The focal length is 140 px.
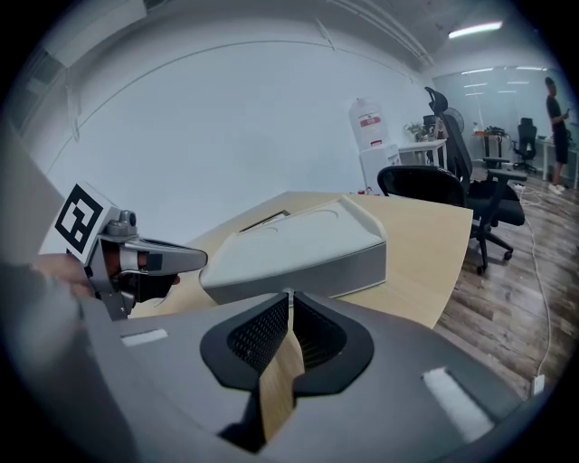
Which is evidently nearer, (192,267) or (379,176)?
(192,267)

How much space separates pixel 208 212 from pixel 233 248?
75.4 cm

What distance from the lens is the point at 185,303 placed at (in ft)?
0.806

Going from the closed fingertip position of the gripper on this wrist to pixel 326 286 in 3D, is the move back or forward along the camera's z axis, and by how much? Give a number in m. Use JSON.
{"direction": "forward", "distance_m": 0.041}

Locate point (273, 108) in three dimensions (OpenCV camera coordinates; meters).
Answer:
(-0.123, -0.876, 0.803)

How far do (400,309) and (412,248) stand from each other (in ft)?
0.346

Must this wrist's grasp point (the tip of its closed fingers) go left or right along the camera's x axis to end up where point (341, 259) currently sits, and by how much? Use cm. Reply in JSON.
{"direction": "right", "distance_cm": 5.8}

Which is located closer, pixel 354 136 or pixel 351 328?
pixel 351 328

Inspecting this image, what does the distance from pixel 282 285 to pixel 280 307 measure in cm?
5.7

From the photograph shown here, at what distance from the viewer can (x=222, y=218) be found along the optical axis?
0.870 m

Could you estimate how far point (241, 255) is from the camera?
0.200 m

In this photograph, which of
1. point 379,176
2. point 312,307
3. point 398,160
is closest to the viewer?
point 312,307

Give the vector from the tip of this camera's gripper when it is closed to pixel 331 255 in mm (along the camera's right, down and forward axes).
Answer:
(48, -26, 26)

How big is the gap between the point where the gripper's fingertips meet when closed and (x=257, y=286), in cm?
5.9

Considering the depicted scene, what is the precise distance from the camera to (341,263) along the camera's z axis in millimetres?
133

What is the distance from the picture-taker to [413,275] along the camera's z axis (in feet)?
0.436

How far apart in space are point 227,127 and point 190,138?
25.3 cm

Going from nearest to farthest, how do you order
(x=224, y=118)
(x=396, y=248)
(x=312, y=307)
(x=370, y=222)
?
(x=312, y=307) → (x=370, y=222) → (x=396, y=248) → (x=224, y=118)

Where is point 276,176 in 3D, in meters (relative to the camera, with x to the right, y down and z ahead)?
(-0.102, -0.371, 0.948)

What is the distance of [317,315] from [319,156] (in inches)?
46.36

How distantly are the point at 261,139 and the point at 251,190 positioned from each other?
0.366 m

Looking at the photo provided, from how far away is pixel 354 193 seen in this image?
1261 mm

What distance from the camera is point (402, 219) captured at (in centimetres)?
23.2

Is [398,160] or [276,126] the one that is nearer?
[276,126]

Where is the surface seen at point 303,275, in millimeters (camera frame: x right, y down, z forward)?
(14, 51, 142)

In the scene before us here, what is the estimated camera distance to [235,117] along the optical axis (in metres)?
0.733

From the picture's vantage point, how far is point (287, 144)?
91.5 cm
